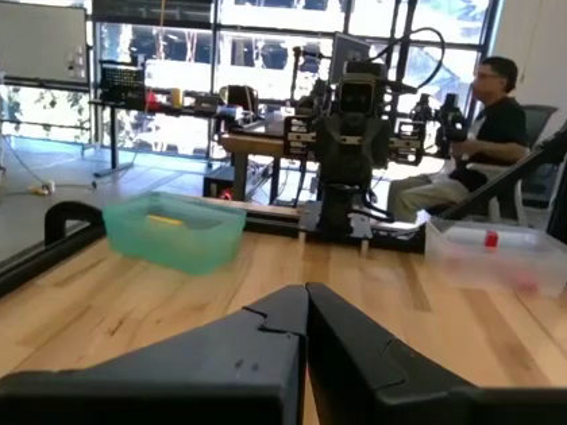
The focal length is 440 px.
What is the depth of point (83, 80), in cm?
404.1
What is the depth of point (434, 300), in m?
0.58
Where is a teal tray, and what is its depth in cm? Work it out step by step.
Location: (174, 231)
Edges: (104, 215), (237, 246)
Apparent span = √((237 - 104)² + (246 - 215)²) = 137 px
True span ≈ 19.5 cm
Depth = focal length × true span / apparent span = 440 × 19.5 / 137 = 62.6 cm
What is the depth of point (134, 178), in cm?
403.4
